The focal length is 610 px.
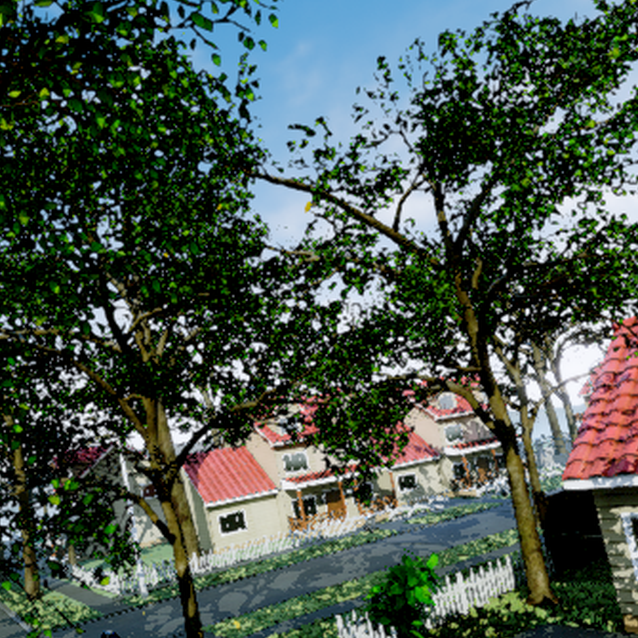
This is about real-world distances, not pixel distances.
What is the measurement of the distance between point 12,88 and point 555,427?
7294cm

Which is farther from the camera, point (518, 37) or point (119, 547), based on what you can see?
point (518, 37)

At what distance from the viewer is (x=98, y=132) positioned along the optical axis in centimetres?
642

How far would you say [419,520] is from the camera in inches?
1438

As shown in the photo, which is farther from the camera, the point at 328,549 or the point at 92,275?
the point at 328,549

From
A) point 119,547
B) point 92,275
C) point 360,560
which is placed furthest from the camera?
point 360,560

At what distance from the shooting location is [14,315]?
21.1 ft

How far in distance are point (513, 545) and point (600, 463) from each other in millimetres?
13177

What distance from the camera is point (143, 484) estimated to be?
169ft

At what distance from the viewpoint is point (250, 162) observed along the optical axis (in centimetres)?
3681

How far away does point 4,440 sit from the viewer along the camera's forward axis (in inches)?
240

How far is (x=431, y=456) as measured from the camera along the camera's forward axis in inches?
1871

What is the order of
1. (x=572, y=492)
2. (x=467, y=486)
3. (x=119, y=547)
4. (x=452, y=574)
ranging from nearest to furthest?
(x=119, y=547) → (x=572, y=492) → (x=452, y=574) → (x=467, y=486)

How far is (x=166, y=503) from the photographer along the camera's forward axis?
560 inches

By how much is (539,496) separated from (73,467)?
4220 cm

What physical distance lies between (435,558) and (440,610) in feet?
12.0

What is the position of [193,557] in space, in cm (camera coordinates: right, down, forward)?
(-675, 1284, 3053)

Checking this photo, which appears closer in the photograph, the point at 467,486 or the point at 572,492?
the point at 572,492

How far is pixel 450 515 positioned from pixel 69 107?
117 feet

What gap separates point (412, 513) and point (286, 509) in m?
8.96

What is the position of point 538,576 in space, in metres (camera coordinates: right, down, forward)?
(5.43, 6.52, 14.99)

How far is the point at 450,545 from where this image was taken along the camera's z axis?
2723cm

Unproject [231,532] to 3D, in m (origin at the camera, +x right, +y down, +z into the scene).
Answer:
(-5.61, 13.68, 36.68)
